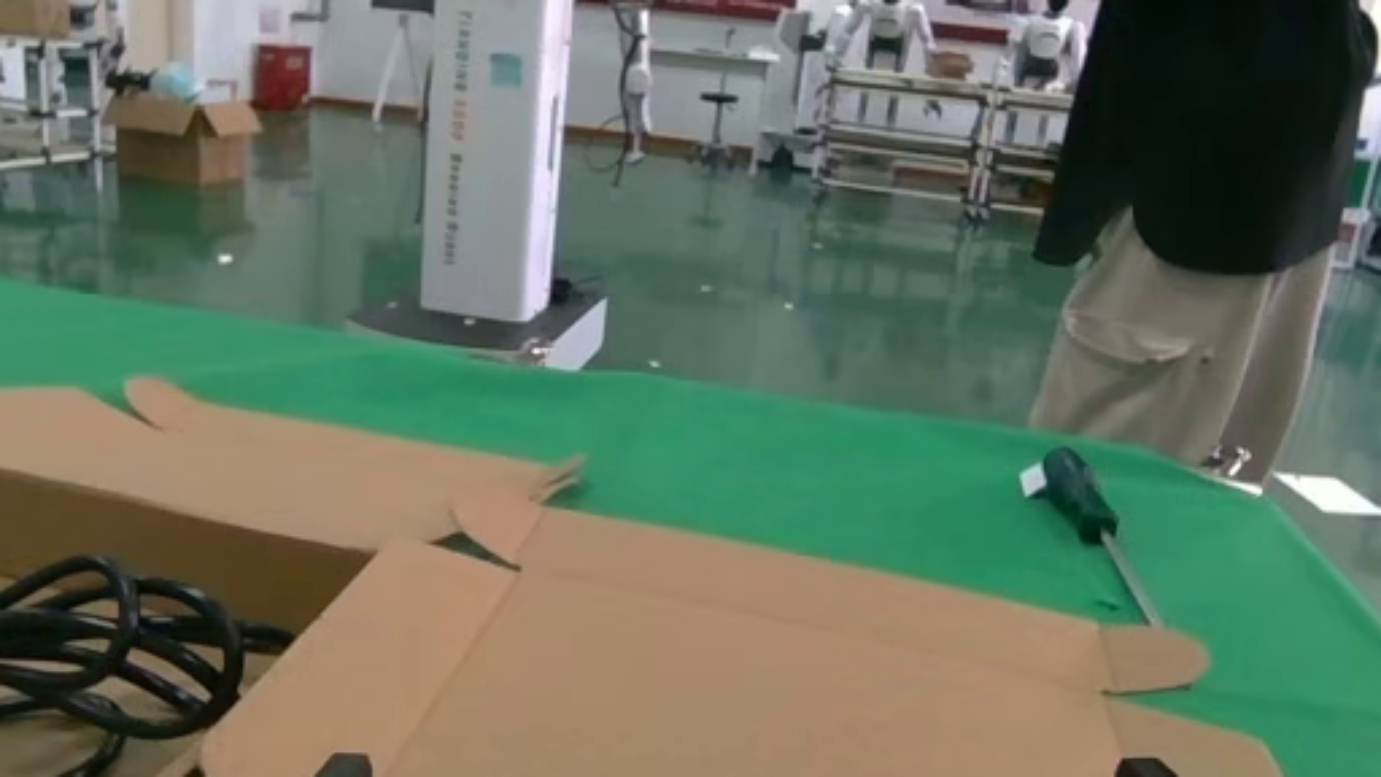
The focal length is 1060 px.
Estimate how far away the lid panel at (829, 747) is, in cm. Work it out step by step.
Real span: about 34.7 cm
Edges: (206, 747), (1266, 747)
Span in pixels = 1266 - 206 = 1060 px
Depth = focal length * real span / span in pixels = 1060 * 34.7 / 1060 = 34.7 cm
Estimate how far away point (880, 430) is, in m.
0.77
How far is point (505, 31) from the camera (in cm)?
240.0
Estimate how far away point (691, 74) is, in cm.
630.3
